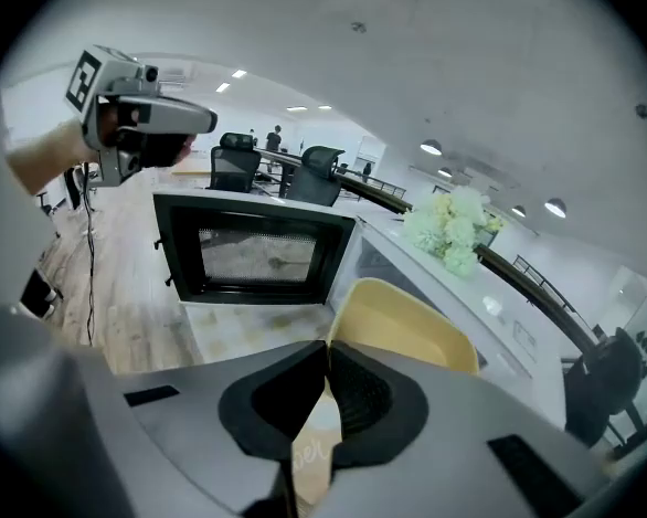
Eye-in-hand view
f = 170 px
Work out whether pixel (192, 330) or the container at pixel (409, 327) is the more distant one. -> Pixel (192, 330).
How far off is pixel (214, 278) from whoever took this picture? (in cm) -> 34.0 cm.
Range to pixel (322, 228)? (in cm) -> 31.9 cm.
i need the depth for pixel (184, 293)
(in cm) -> 30.3 cm.
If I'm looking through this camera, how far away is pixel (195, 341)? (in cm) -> 28.5 cm.
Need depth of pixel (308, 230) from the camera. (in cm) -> 31.7 cm.
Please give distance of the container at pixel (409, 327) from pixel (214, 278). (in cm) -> 38.5 cm.
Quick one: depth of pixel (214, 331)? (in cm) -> 31.7 cm.
